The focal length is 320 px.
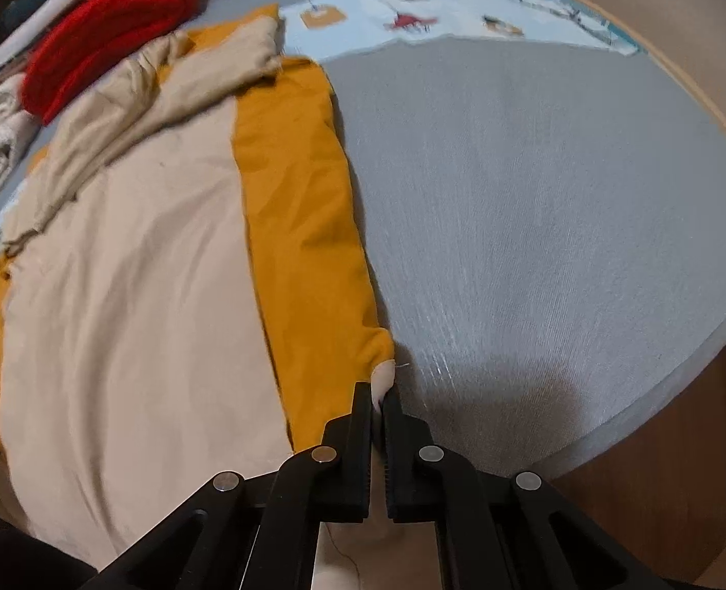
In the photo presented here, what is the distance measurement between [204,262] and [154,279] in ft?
0.128

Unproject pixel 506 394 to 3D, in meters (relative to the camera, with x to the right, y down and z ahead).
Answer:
(0.070, 0.048, 0.138)

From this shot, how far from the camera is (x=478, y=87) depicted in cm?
22.1

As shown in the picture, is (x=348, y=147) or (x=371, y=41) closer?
(x=348, y=147)

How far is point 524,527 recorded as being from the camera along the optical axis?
4.9 centimetres

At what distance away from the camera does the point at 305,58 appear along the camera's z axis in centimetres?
24.3

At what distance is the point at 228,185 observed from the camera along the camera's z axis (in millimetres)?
191

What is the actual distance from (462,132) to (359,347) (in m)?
0.171

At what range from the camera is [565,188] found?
0.176m

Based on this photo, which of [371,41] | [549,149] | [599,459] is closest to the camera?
[599,459]

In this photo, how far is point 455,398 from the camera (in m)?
0.141

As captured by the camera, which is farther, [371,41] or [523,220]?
[371,41]

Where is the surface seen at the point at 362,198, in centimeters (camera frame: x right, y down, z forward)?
(-0.1, -5.8, 18.7)

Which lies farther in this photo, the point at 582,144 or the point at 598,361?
the point at 582,144

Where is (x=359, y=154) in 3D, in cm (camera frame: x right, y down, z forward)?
(-0.3, -9.5, 20.1)

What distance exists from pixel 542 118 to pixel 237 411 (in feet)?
0.974

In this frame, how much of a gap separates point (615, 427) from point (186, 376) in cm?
24.0

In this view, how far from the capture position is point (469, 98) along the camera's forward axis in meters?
0.215

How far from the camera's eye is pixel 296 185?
174 mm

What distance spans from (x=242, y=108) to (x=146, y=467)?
0.913 ft

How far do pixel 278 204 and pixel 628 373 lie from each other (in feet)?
0.741

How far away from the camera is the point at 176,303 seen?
164 mm

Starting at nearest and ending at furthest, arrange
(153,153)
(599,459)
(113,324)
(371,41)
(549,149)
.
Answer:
1. (599,459)
2. (113,324)
3. (549,149)
4. (153,153)
5. (371,41)
